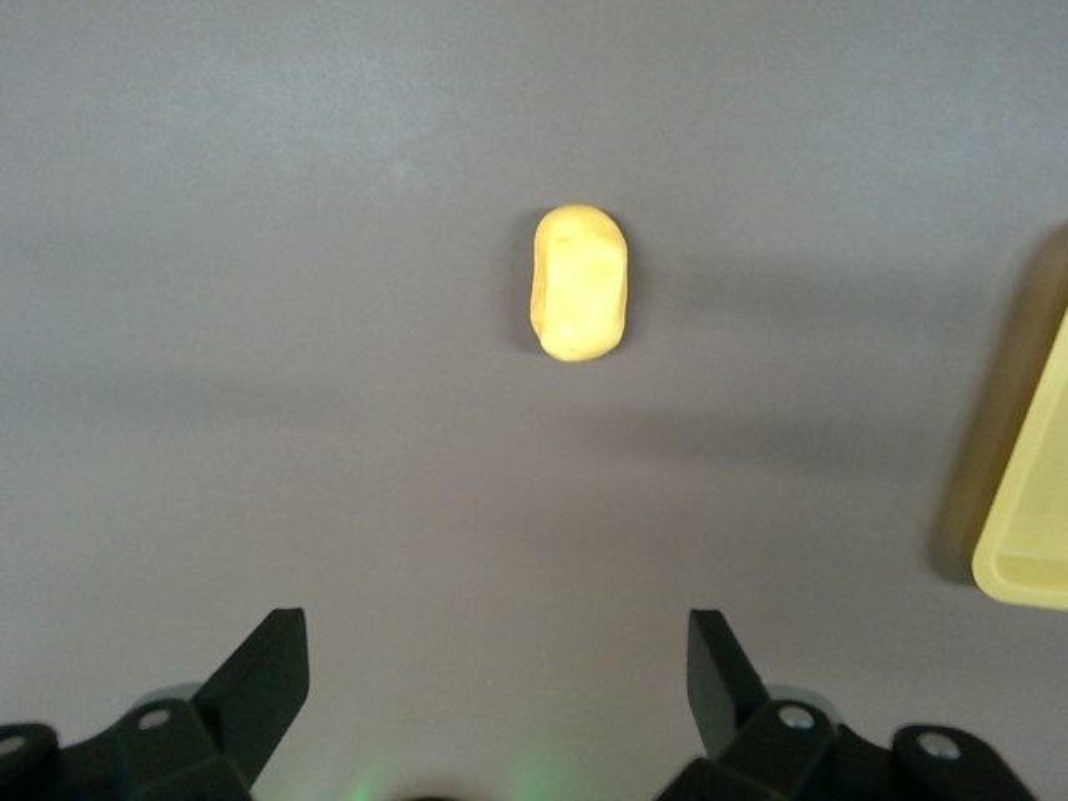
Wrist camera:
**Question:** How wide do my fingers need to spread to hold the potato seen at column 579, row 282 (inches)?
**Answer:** 2.2 in.

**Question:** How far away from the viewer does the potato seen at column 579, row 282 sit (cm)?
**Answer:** 36.2 cm.

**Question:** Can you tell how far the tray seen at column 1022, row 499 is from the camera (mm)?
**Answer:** 435 mm.

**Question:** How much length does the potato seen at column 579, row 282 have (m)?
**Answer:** 0.089 m.

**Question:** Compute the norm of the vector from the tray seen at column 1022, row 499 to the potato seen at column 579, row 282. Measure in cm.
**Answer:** 34.1 cm.

